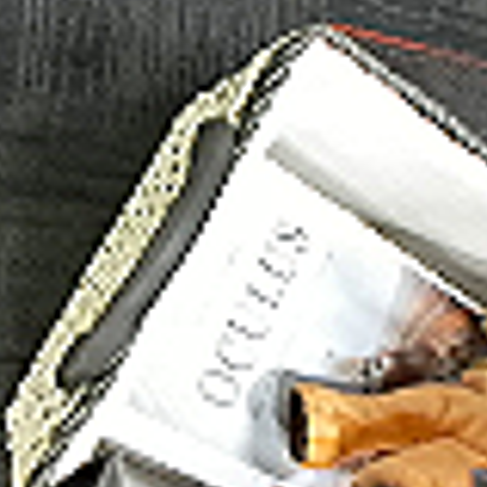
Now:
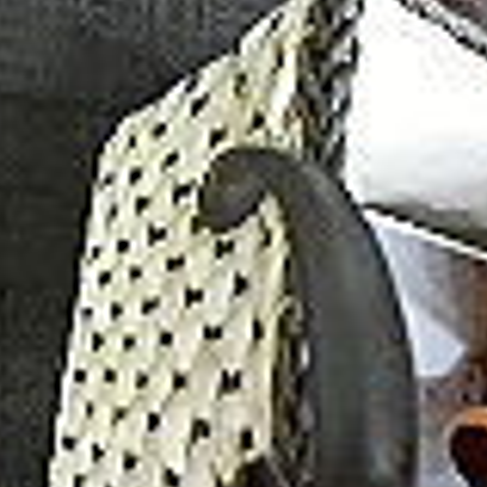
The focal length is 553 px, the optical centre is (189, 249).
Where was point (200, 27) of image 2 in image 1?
hidden
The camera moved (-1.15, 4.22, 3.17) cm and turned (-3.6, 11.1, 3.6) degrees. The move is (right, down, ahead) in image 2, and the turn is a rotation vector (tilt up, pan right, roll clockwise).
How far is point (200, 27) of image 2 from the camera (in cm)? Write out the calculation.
Same point in image 1: hidden, so can't triangulate
Estimated depth ≈ 45.1 cm
